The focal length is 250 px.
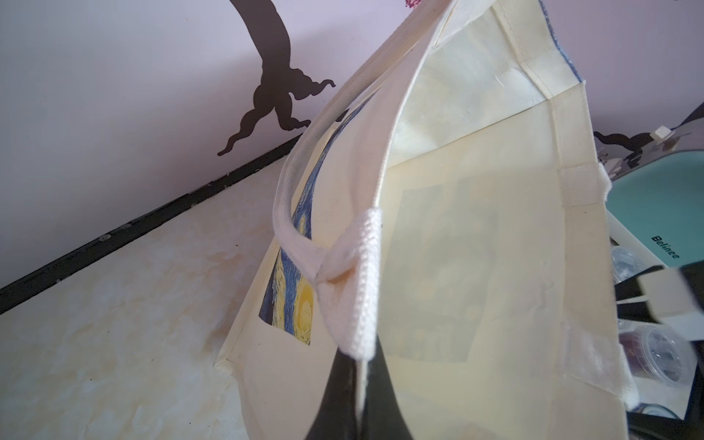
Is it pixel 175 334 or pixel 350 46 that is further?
pixel 350 46

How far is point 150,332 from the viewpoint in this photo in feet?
1.014

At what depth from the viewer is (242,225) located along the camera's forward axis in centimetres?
38.7

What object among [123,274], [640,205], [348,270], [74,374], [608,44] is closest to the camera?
[348,270]

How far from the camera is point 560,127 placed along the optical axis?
9.67 inches

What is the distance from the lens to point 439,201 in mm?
303

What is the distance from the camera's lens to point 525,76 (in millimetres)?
222

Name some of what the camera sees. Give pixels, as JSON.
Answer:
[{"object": "white handle", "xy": [354, 281]}]

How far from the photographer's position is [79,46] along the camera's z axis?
0.764ft

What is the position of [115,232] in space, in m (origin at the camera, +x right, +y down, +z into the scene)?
(-0.353, 0.029, 0.363)

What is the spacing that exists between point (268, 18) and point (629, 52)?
0.771 meters

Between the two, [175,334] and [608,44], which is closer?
[175,334]

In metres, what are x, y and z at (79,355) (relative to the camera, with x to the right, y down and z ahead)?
(-0.323, 0.159, 0.289)

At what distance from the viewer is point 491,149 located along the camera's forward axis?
274 mm

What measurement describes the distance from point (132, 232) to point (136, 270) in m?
0.063

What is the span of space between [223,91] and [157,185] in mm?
167

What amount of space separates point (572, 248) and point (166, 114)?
0.487 metres

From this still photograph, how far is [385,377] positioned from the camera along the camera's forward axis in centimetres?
7.2
